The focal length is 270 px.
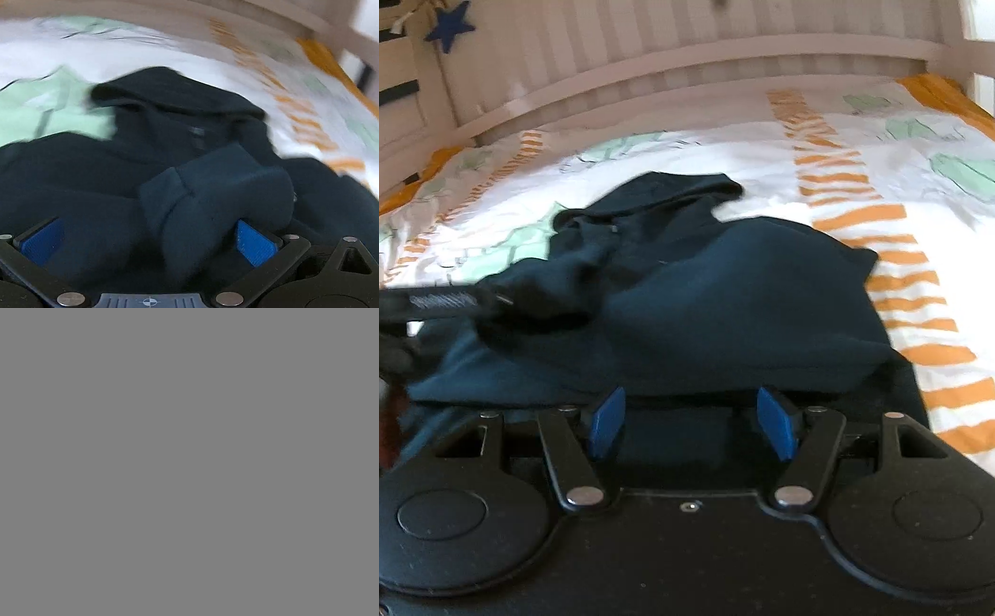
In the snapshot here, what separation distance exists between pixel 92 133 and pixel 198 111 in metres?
0.132

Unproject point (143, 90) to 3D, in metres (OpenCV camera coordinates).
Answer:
(-0.058, -0.082, 0.334)

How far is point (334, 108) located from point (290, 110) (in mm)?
195

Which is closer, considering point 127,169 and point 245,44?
point 127,169

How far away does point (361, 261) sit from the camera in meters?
0.076

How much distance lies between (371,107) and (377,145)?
0.281 m

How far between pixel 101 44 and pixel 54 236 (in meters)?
0.421

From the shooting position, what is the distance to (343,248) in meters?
0.082

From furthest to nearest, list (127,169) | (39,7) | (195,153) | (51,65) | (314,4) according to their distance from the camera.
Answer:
(314,4)
(39,7)
(51,65)
(195,153)
(127,169)

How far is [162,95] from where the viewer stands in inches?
13.24

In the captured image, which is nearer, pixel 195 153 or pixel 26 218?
pixel 26 218

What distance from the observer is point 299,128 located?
1.431 ft

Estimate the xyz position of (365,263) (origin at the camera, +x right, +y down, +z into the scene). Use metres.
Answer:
(0.064, 0.037, 0.073)

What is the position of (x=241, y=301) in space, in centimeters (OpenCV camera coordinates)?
(1.4, 3.7, 6.0)

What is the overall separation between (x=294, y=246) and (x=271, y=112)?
39.3 centimetres

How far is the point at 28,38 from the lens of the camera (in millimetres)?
397

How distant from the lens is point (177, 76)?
0.408 m

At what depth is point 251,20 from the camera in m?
1.015

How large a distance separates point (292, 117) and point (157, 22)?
0.506 metres

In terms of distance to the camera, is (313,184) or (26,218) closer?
(26,218)

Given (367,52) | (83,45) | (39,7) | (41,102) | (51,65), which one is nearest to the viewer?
(41,102)

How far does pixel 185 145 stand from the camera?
0.273 metres

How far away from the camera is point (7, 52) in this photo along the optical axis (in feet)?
1.128
